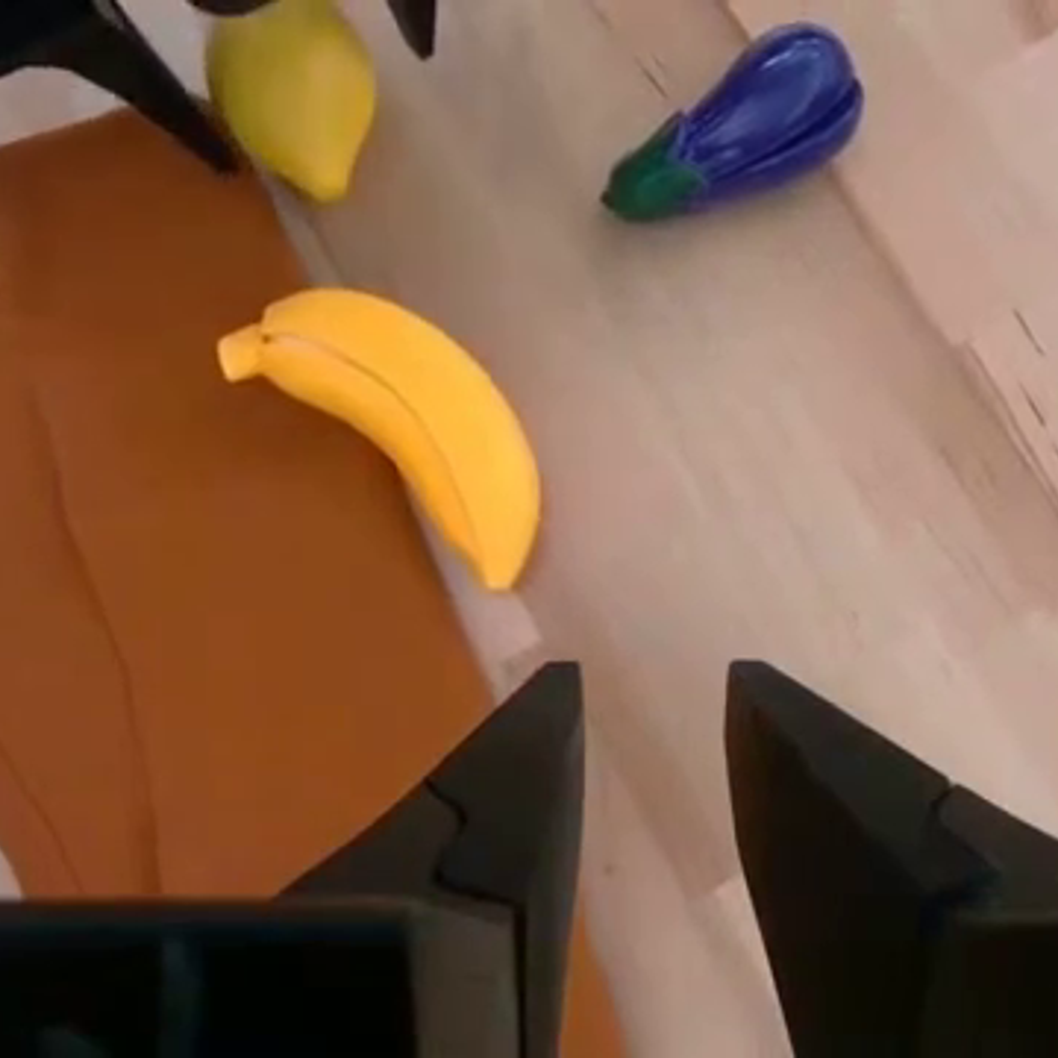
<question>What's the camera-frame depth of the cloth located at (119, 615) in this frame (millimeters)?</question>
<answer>Roughly 259 mm from the viewpoint.</answer>
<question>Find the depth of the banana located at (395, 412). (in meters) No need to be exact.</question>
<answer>Close to 0.24 m.</answer>
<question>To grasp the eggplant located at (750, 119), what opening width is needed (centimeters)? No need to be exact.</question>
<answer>3 cm wide.</answer>
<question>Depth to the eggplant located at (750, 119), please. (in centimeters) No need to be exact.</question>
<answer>I'd say 25 cm.</answer>
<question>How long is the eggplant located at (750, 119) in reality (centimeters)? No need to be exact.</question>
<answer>I'd say 7 cm.</answer>
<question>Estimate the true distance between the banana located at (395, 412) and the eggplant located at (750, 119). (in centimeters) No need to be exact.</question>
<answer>Roughly 12 cm in a straight line.</answer>
